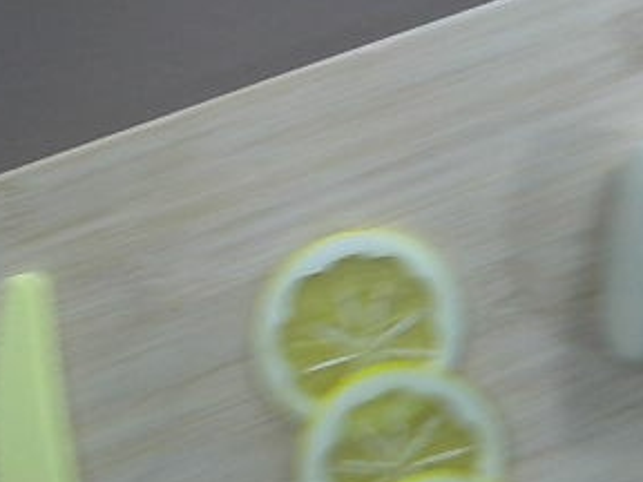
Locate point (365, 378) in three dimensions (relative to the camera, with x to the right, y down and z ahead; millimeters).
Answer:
(12, 40, 309)

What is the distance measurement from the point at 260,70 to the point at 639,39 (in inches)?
4.52

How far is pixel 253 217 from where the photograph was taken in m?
0.30

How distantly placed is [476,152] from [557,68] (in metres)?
0.04

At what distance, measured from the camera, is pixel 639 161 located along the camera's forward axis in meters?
0.31

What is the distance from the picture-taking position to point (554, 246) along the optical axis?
1.036ft

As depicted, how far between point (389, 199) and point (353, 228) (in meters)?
0.01

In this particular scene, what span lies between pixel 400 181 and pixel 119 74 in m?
0.09

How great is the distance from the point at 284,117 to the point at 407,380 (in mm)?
85

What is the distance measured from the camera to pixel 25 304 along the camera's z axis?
0.30 meters

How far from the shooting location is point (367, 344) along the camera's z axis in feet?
1.01

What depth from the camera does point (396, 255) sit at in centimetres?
30.9

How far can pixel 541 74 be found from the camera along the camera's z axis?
312mm

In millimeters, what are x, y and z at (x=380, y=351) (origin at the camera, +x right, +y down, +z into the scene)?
(17, 32, 310)

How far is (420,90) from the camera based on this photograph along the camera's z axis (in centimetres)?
30.8

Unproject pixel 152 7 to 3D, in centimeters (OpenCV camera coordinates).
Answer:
(-5.1, -7.1, 31.0)

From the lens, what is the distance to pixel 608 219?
0.32 meters

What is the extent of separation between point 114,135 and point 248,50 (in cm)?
4.9
